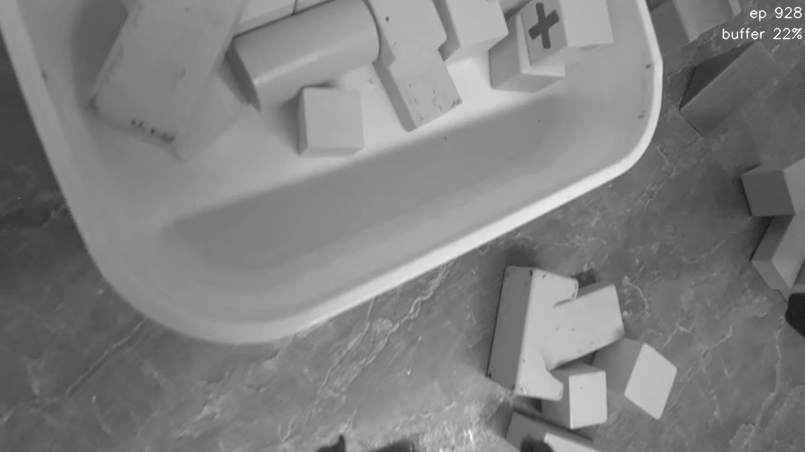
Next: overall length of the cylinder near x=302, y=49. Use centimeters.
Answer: ~6.3 centimeters
